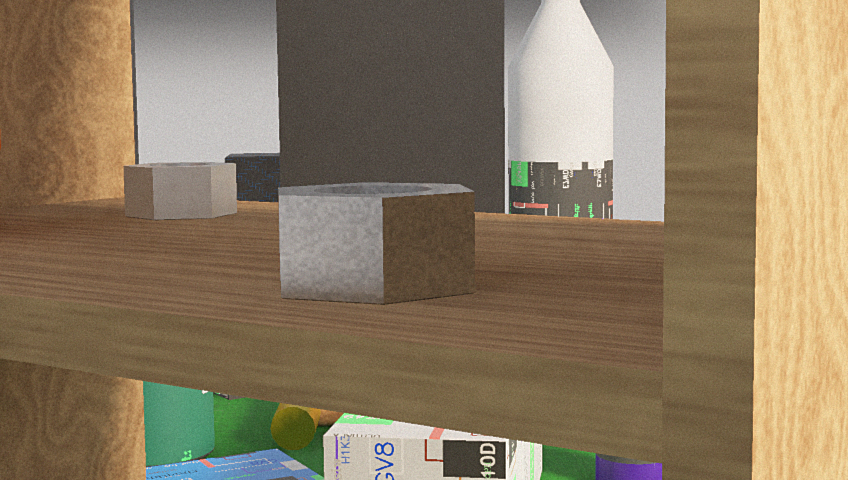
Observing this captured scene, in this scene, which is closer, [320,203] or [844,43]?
[844,43]

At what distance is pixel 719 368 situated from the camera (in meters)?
0.184

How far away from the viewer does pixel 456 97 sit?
321.1cm

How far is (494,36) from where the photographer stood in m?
3.202

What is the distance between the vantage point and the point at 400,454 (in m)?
0.544

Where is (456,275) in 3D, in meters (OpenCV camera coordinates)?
(0.006, 0.007, 0.261)

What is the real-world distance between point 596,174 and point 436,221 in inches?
33.22

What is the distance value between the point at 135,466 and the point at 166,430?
0.680 ft

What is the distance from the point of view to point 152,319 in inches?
9.72

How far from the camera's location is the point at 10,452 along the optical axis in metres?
0.492

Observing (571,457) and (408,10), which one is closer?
(571,457)

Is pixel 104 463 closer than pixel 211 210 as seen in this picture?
No

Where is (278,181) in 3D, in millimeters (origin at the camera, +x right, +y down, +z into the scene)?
(-425, -171, 3879)

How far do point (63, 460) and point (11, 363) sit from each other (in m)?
0.047

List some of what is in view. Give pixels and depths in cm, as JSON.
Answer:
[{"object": "nut", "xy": [376, 242], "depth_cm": 25.1}]

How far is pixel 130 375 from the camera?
252mm

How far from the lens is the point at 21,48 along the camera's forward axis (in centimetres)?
48.6
